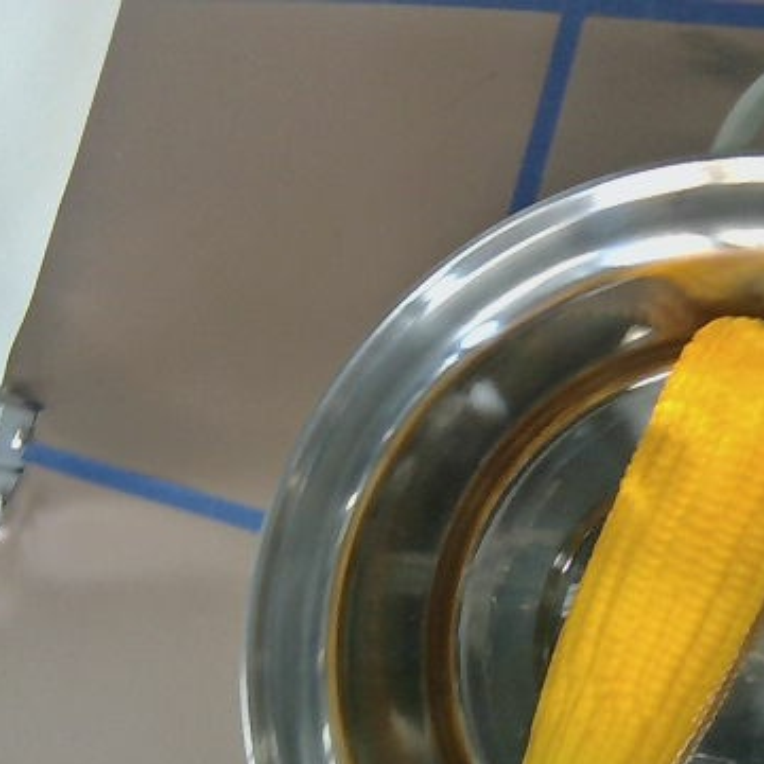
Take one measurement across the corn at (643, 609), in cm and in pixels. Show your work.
Physical size ~ 4.7 cm
Edge pixels: (583, 582), (740, 653)
Size in the image = sqrt((740 - 583)**2 + (653 - 582)**2) = 172 px
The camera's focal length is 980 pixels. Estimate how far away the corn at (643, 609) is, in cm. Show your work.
Distance = focal length * physical size / size in the image = 980 * 4.7 / 172 = 26.8 cm
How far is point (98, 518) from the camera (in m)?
0.443
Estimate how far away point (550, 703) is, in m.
0.279
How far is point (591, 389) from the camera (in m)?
0.306
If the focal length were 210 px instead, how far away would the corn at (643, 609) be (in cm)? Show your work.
Distance = focal length * physical size / size in the image = 210 * 4.7 / 172 = 5.7 cm
